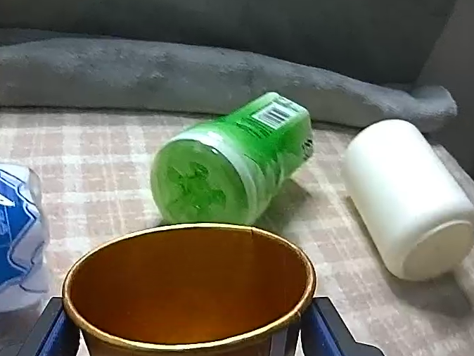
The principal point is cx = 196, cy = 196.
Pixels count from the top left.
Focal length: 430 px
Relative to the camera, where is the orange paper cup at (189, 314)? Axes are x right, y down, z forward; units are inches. (0.0, 1.7, 6.0)
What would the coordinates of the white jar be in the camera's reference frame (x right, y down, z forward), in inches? (5.3, 0.6, 9.0)
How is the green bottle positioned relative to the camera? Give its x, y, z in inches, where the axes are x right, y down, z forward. (0.6, -0.4, 8.6)
